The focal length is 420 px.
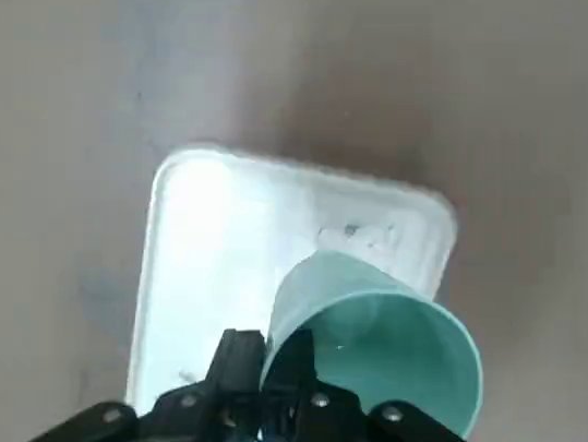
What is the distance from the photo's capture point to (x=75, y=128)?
0.935 ft

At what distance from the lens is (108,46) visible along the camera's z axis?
27.0cm

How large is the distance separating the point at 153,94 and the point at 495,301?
307mm

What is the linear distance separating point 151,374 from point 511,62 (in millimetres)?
361

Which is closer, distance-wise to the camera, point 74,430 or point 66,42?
point 74,430

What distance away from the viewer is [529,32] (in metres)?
0.279

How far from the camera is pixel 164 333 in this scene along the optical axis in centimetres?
33.7

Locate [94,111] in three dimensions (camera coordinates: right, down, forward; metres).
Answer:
(-0.134, -0.073, 0.282)

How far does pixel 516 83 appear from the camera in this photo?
0.950ft

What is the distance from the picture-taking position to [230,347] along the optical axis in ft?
0.431

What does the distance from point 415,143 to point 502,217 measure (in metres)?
0.093

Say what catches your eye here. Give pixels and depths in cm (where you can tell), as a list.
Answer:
- green cup [380, 335]
- tray [195, 270]: 32.1 cm

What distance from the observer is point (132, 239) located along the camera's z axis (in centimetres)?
31.2

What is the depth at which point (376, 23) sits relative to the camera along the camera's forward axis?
0.273 meters

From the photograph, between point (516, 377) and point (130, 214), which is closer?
point (130, 214)

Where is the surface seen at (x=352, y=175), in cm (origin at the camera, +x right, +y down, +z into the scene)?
(4.2, -3.3, 30.4)

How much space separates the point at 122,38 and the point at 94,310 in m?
0.202

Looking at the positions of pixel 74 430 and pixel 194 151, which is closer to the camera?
pixel 74 430
